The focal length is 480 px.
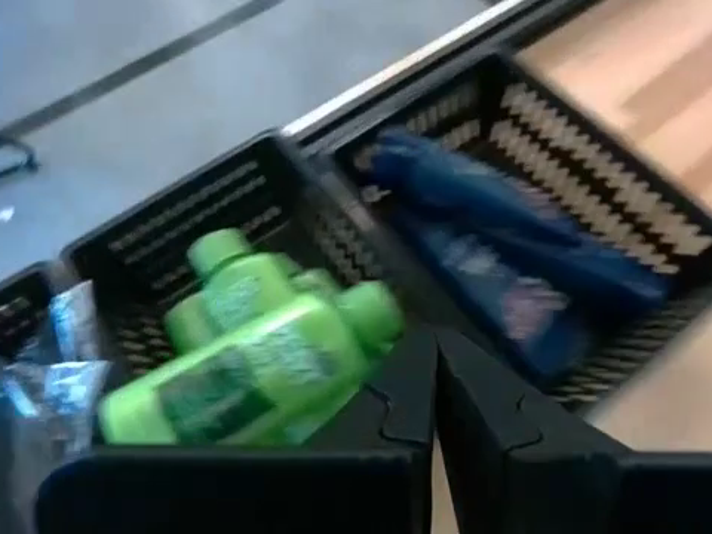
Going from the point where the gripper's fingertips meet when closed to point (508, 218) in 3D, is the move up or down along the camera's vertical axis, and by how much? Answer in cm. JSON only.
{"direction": "up", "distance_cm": 4.2}

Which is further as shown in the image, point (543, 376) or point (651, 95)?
point (651, 95)

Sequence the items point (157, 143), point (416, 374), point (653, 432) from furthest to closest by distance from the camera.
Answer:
point (157, 143) > point (653, 432) > point (416, 374)

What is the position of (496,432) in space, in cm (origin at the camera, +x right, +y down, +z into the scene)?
(1.8, 2.1, 6.0)

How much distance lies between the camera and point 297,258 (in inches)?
9.85

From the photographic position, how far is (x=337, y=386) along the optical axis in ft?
0.551

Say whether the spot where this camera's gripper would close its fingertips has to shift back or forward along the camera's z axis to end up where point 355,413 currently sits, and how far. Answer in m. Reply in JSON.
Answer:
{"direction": "back", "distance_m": 0.042}

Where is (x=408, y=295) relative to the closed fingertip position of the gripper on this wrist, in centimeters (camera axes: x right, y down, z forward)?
(0.4, -0.9, 7.8)

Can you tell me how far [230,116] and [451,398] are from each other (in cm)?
145.1

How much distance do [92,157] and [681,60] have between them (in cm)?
146.7

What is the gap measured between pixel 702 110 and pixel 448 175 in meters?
0.184

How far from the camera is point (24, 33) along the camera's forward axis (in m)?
1.664

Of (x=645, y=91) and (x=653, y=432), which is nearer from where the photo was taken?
(x=653, y=432)

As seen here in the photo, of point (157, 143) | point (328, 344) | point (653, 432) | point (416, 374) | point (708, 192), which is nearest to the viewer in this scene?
point (416, 374)

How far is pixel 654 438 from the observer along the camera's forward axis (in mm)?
201

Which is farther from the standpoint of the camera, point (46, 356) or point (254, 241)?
point (254, 241)

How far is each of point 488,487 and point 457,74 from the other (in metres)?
0.210

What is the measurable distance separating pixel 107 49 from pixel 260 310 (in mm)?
1745

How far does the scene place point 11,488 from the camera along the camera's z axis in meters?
0.168

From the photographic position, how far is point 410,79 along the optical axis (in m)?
0.276

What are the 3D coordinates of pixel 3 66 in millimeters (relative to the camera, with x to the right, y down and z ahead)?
(-1123, -642, 1602)

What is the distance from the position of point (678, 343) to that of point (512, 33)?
0.211 meters

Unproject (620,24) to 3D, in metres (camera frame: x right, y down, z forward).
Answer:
(0.175, -0.160, 0.306)

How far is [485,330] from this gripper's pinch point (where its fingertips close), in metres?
0.117

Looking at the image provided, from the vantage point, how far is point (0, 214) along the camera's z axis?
1.350m

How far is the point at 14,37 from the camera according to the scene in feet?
5.449

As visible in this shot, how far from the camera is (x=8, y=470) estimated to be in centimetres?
16.9
